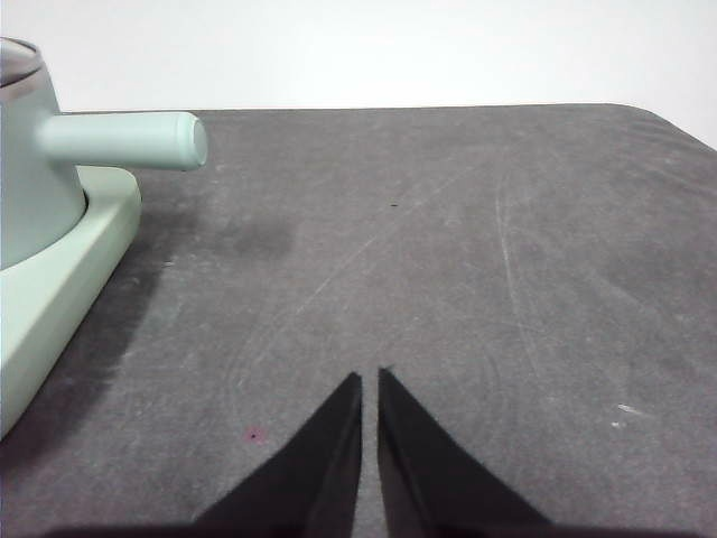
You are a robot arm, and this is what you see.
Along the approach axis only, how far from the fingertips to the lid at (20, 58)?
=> ~191 mm
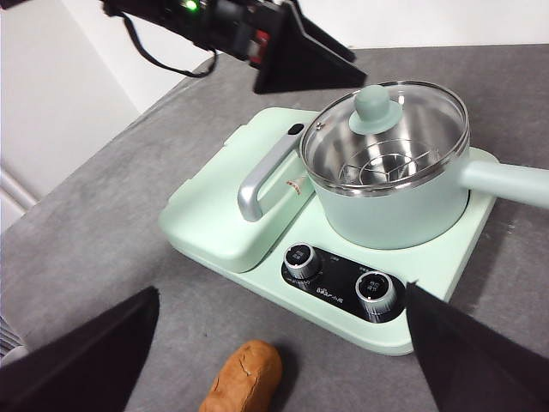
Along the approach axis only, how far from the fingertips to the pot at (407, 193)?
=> ~206 mm
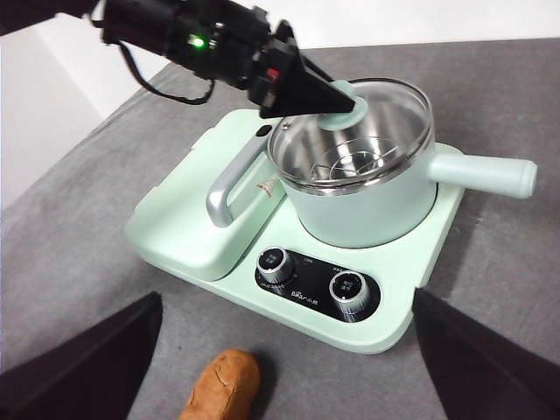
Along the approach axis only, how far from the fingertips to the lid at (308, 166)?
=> ~282 mm
